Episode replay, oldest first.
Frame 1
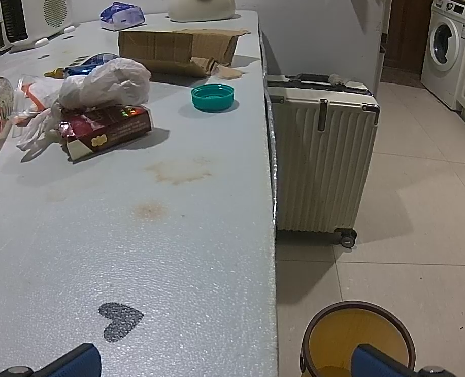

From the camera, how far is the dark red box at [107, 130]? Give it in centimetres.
35.3 cm
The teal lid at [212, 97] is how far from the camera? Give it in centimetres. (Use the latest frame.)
41.5 cm
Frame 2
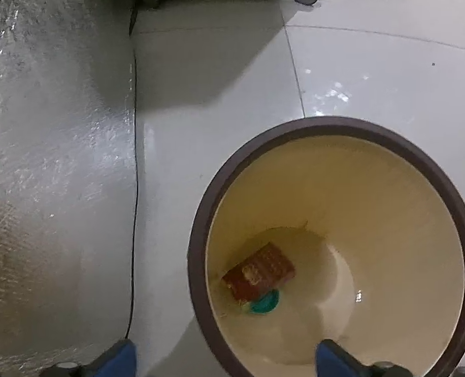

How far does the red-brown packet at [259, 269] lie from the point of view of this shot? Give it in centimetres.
48.5 cm
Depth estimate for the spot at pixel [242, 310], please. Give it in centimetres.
48.7 cm
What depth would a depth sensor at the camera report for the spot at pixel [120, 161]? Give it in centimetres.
48.6 cm
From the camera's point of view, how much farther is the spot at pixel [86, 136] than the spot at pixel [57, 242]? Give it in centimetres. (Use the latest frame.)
8.5 cm
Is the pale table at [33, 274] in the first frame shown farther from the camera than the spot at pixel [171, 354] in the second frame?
no
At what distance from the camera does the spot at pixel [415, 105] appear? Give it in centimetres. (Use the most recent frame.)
63.9 cm
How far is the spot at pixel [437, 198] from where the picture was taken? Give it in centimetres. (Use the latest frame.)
30.7 cm
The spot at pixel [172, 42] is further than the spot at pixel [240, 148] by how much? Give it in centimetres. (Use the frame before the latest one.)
12.5 cm
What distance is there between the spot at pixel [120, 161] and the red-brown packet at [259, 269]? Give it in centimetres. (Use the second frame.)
23.2 cm
